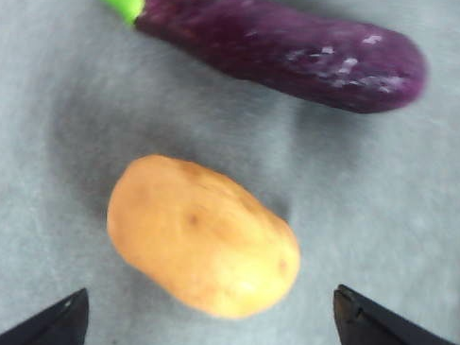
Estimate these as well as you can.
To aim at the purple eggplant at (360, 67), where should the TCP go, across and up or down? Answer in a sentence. Pointing the fingers straight at the purple eggplant calls for a shift of 2.8 in to the right and 2.6 in up.
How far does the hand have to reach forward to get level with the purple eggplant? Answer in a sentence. Only counting the approach direction, the purple eggplant is forward of the fingertip plane by 4.3 in.
